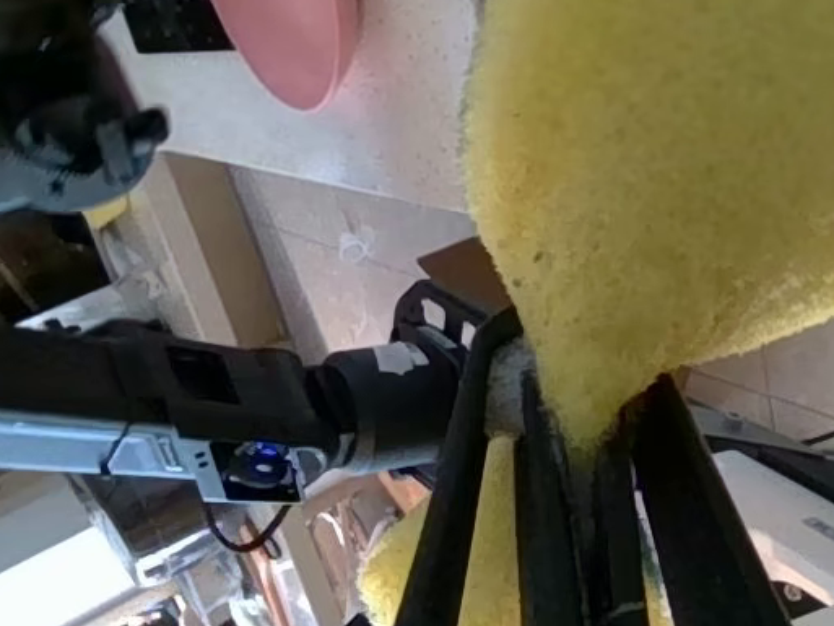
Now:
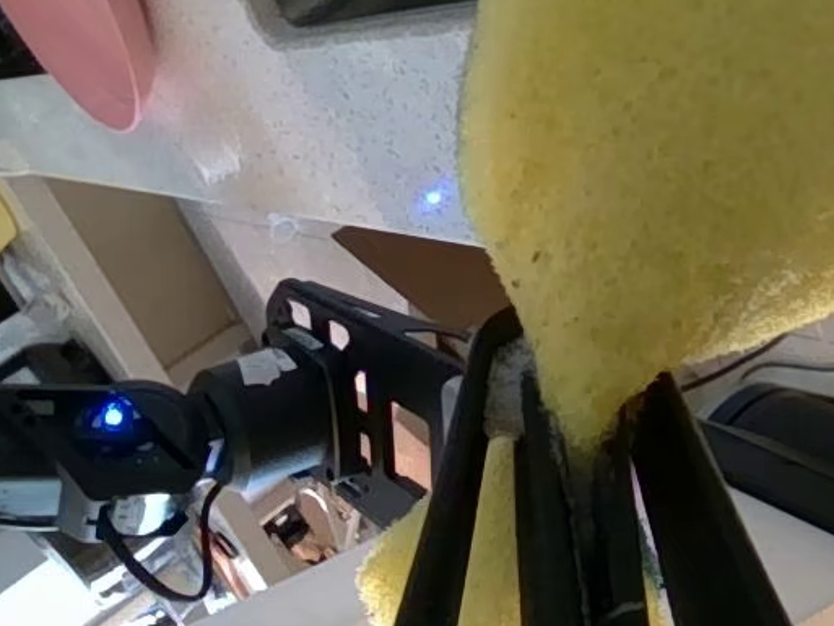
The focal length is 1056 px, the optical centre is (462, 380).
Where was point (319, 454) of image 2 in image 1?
[435, 451]
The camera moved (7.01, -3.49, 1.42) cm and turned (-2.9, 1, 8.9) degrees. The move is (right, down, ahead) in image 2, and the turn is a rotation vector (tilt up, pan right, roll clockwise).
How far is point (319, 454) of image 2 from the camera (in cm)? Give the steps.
Match in image 1: (435, 451)
Lens distortion: small
Without the rotation = (435, 451) rotated by (2.9, -1, -8.9) degrees = (424, 402)
Disparity in x = 424 − 319 = 105 px
Pixels from centre = 424 − 462 = -38 px
Depth = (focal length × move right − pixels from centre × move ahead) ÷ disparity = (1056 × 7.01 − (-38) × 1.42) ÷ 105 = (7402.56 − (-53.96)) ÷ 105 = 7456.52 ÷ 105 = 71.0 cm
